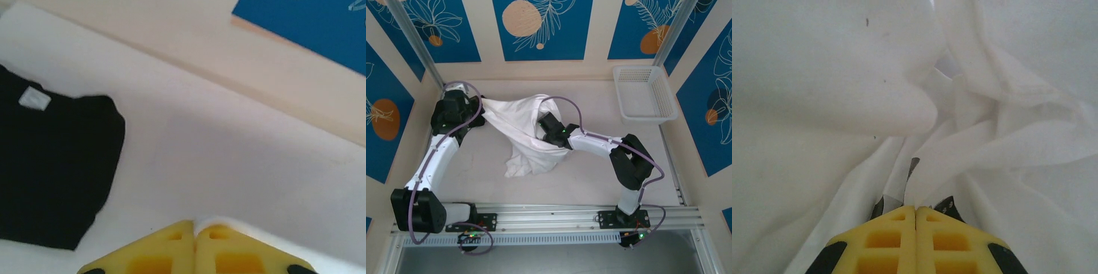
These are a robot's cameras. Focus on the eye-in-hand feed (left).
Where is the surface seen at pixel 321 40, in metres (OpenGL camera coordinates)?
(0.209, 0.147, -0.432)

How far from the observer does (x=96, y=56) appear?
0.46m

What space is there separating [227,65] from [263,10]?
4.45 inches

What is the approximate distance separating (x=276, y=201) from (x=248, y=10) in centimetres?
28.4

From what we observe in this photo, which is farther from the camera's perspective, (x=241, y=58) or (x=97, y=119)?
(x=241, y=58)

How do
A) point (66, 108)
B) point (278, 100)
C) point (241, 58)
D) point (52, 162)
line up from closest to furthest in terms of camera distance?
1. point (52, 162)
2. point (66, 108)
3. point (241, 58)
4. point (278, 100)

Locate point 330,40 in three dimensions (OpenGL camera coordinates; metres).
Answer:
(0.223, 0.145, -0.430)

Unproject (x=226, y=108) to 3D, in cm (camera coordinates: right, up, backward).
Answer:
(7.5, 4.9, -49.9)

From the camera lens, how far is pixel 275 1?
0.40 meters

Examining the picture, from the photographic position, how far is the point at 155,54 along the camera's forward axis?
1.641 ft

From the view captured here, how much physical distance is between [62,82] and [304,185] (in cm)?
40.2

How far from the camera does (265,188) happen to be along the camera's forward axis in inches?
17.46

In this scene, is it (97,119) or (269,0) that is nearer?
(97,119)

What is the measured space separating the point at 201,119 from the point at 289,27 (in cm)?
19.0

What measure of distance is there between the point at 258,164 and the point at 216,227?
1.288 feet

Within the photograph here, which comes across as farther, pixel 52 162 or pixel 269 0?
pixel 269 0

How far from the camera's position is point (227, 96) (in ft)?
1.69

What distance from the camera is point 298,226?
42.9 cm

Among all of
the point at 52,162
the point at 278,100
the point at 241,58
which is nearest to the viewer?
the point at 52,162

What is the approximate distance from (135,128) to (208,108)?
0.438ft

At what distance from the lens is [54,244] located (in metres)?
0.29

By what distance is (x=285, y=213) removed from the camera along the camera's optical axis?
17.04 inches

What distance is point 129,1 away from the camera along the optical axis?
43.0cm
